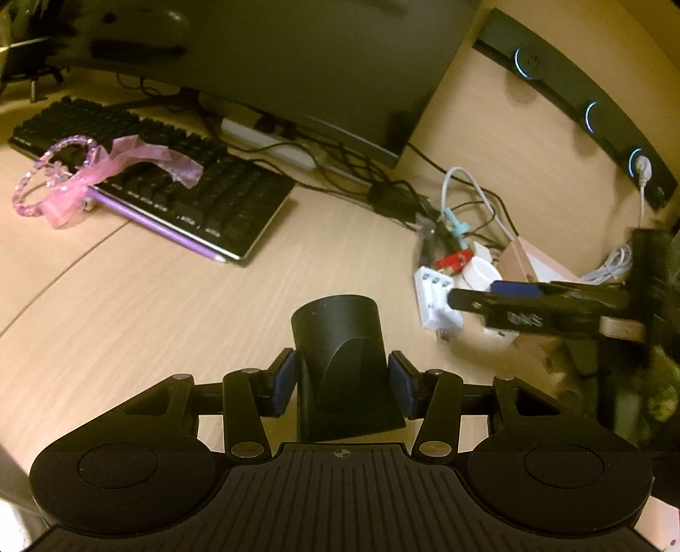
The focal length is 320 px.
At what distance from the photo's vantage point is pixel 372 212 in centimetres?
45.9

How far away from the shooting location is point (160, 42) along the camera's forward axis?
299 millimetres

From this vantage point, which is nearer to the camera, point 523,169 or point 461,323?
point 461,323

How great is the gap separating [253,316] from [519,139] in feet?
1.580

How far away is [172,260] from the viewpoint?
250 millimetres

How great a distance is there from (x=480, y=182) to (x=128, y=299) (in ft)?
1.714

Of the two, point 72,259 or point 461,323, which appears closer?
point 72,259

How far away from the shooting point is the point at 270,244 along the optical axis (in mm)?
318

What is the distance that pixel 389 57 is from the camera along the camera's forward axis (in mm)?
295

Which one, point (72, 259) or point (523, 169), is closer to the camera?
point (72, 259)

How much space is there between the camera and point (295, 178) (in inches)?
17.41

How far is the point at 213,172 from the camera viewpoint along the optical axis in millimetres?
294

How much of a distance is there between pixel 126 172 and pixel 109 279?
11.9 centimetres

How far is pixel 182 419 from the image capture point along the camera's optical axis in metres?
0.067

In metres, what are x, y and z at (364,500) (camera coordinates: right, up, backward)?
(0.004, -0.039, -0.047)

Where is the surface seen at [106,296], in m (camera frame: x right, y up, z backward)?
(-0.183, -0.013, -0.195)

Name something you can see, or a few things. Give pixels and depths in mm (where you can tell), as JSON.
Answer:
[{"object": "monitor", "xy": [298, 64], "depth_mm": 314}, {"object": "wooden desk", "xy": [170, 297], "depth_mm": 224}, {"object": "black keyboard", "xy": [170, 183], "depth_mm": 267}, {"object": "pink beaded ribbon hoop", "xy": [72, 174]}]

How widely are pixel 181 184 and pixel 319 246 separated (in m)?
0.163
